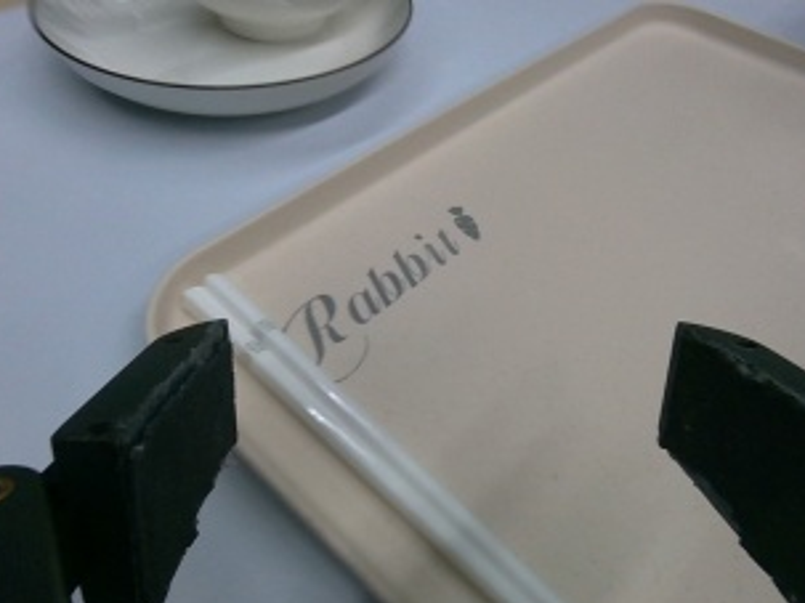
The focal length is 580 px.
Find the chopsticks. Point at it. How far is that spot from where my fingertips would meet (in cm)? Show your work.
Where the fingertips would meet: at (447, 357), depth ~ 11.4 cm
Chopsticks: at (367, 444), depth ~ 17.6 cm
Forward = object depth - fingertip depth = 17.6 - 11.4 = 6.2 cm
Right of the fingertips ~ -1.9 cm
Down from the fingertips ~ 3.1 cm
Distance = sqrt(forward**2 + right**2 + down**2) = sqrt(6.2**2 + (-1.9)**2 + 3.1**2) = 7.2 cm
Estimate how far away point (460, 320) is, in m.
0.208
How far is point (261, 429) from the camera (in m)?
0.177
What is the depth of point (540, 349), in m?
0.203
